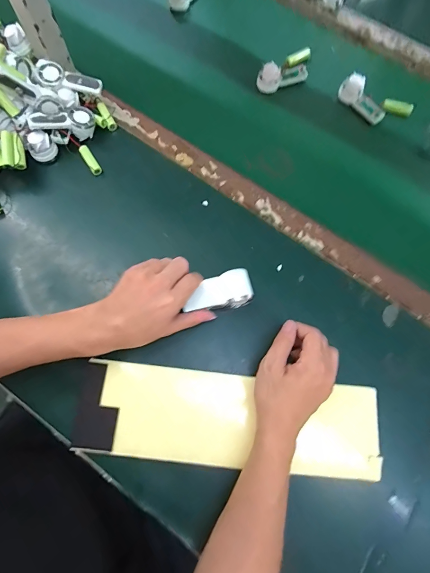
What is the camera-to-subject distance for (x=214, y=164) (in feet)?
1.703

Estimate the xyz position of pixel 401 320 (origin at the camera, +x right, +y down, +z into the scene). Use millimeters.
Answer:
(262, 48, 448)

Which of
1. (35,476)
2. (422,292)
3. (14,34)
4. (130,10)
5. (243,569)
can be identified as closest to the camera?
(243,569)

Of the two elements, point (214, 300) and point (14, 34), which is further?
point (14, 34)

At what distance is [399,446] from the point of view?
0.404 m

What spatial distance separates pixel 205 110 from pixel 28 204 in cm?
37.2

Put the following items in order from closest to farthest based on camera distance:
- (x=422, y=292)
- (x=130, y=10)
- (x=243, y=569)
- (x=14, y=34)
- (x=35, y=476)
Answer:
(x=243, y=569), (x=35, y=476), (x=422, y=292), (x=14, y=34), (x=130, y=10)

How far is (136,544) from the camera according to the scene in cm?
43.8

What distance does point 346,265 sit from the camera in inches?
18.33

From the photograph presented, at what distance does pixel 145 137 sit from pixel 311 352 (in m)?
0.425

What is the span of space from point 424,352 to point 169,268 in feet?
1.184

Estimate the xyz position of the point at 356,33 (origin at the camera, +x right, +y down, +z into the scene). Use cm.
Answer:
(27.9, -49.7, 62.7)

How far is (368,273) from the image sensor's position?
46.3 centimetres

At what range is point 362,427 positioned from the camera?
40.4 cm

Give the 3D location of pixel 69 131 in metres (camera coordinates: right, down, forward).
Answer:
(-0.226, -0.241, 0.497)

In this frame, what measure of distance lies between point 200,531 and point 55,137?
0.572 metres

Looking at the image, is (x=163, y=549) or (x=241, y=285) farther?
(x=163, y=549)

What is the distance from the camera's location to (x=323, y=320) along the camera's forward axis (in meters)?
0.446

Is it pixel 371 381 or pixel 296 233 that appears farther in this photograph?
pixel 296 233

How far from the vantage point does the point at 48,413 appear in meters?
0.424

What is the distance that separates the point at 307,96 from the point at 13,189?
52.7 cm

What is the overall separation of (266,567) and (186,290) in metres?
0.295

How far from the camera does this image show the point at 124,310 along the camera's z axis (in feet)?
1.202
